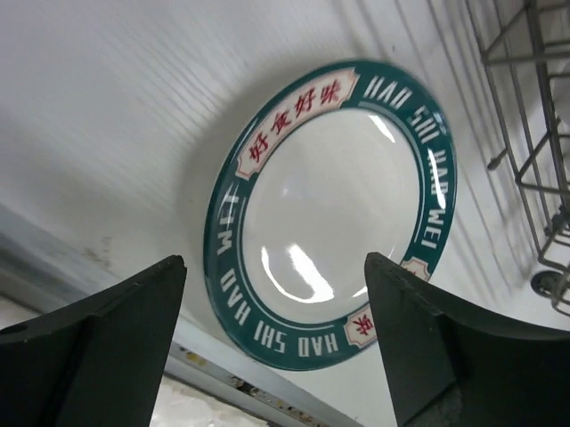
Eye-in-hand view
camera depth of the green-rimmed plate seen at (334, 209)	23.6 centimeters.
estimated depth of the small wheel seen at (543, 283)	42.6 centimeters.
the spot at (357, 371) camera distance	30.3 centimeters.
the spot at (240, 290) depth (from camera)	20.2 centimeters.
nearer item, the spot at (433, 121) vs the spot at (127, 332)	The spot at (127, 332).
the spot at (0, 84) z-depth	13.3 centimeters.
